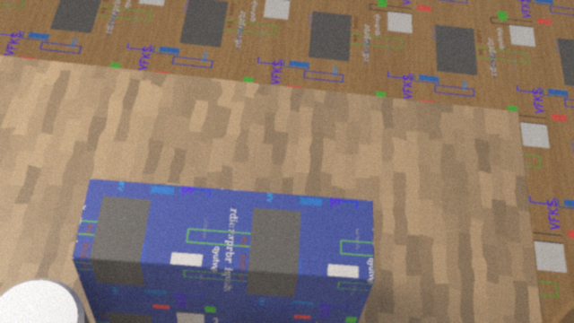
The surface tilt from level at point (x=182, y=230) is 0 deg.
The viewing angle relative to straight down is 34 deg.
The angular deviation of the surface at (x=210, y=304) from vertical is 0 deg.
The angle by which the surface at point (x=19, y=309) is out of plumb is 90 deg.
